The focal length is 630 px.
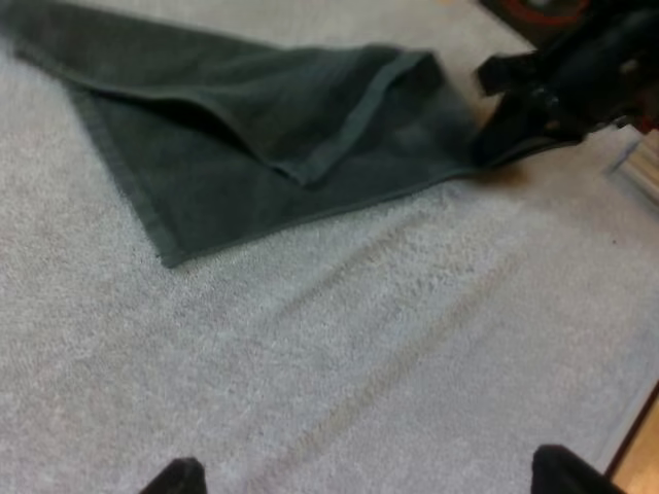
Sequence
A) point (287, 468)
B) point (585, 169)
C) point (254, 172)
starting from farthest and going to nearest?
point (585, 169)
point (254, 172)
point (287, 468)

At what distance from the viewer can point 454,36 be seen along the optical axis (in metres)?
0.573

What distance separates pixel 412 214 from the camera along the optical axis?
43.7cm

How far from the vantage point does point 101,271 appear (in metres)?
0.337

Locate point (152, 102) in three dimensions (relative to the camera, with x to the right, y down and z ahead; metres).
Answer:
(-0.121, -0.099, 0.402)

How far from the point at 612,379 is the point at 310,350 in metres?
0.213

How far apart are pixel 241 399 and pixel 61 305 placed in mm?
103

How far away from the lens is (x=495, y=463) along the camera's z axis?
36.3 centimetres

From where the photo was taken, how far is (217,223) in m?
0.373

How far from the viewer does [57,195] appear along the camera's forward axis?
1.150ft

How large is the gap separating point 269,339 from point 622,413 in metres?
0.239

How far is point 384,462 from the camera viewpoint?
13.34 inches

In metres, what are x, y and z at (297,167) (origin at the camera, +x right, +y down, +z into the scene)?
(-0.030, -0.060, 0.417)

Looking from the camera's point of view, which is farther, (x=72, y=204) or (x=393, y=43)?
(x=393, y=43)

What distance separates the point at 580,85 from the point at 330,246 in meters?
0.185

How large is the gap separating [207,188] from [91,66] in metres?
0.112

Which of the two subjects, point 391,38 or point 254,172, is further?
point 391,38

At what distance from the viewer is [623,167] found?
53.5 centimetres

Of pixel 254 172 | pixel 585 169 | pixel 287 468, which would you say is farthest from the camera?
pixel 585 169

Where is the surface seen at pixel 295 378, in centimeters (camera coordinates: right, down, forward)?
(-2.6, 6.6, 34.5)

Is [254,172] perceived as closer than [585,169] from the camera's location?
Yes

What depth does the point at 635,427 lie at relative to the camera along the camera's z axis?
1.348ft

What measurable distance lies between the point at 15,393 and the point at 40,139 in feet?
0.496
